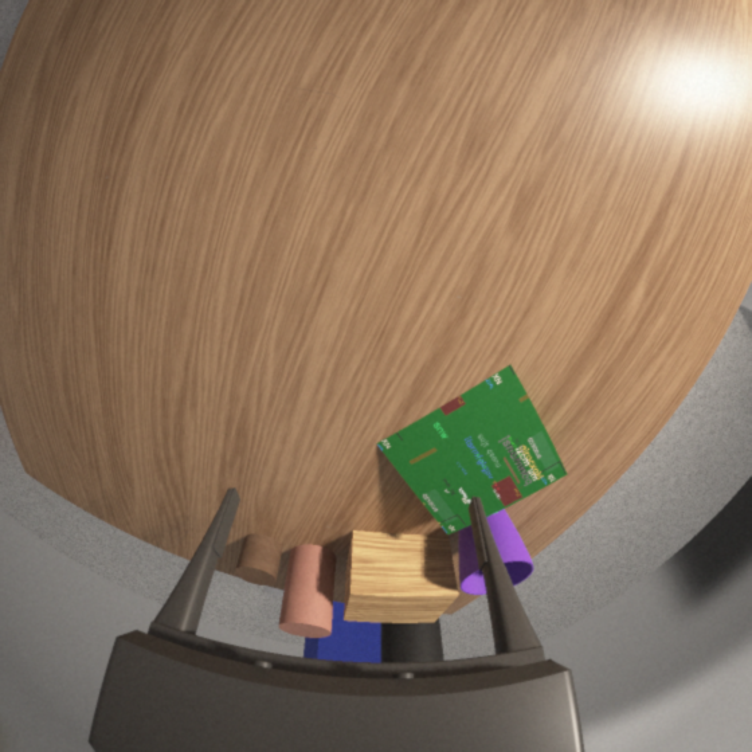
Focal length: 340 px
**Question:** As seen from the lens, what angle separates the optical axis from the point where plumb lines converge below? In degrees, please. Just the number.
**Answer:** 30

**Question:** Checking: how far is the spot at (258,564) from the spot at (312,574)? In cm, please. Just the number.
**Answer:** 5.2

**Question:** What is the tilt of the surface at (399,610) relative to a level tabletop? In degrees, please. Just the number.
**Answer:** 0

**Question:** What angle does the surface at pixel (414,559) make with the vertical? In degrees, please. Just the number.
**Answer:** 0

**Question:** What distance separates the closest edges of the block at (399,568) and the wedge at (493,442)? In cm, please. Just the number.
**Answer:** 4.4

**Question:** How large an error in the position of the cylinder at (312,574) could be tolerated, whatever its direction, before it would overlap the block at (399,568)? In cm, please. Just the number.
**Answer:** 1.2

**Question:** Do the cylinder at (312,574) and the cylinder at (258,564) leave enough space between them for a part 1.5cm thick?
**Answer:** No

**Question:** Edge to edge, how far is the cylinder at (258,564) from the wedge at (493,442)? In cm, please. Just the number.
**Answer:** 16.3

